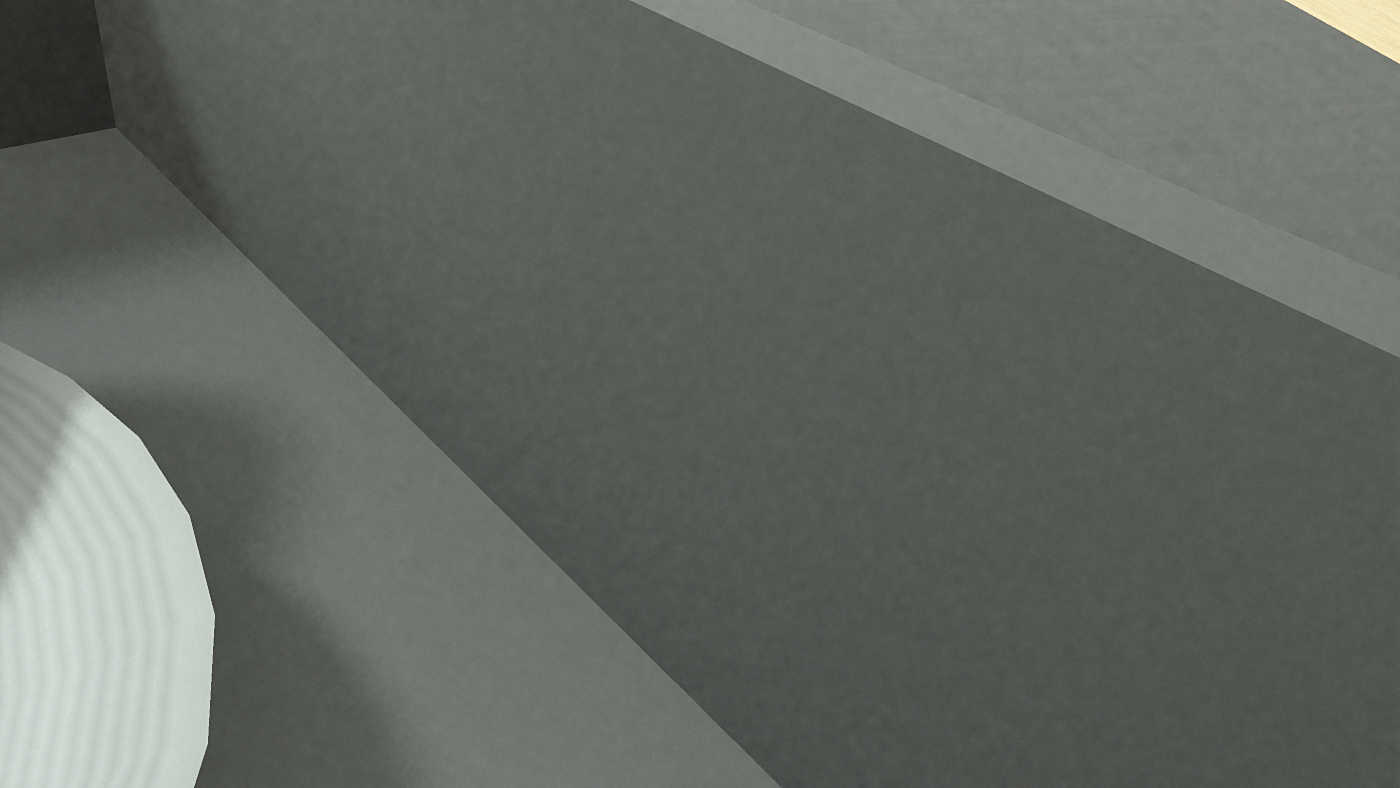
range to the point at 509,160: 17.3 centimetres.
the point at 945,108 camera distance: 12.1 centimetres.
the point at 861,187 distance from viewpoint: 12.3 centimetres.
